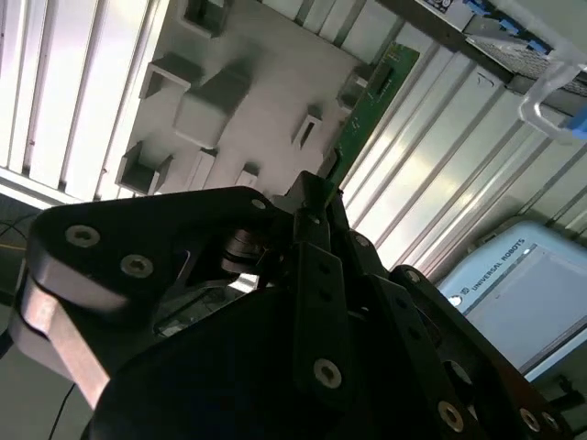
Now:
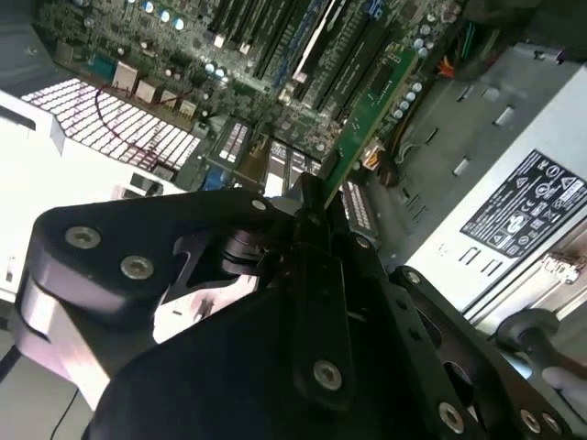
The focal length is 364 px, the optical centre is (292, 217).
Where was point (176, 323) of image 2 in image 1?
hidden
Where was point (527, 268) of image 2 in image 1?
out of view
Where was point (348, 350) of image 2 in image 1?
on the gripper
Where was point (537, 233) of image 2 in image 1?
out of view
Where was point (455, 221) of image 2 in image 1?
out of view
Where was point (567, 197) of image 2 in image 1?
out of view
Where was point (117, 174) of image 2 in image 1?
out of view
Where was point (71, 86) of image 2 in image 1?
out of view
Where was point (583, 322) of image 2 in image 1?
out of view
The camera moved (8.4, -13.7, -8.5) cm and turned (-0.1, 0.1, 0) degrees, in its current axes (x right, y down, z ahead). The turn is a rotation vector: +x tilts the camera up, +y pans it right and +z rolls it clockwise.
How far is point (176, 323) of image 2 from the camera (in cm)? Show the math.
Match in image 1: hidden, so can't triangulate
Estimated depth ≈ 50.6 cm
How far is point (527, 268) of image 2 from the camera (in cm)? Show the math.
Match in image 1: out of view, so can't triangulate
Estimated depth ≈ 24.5 cm
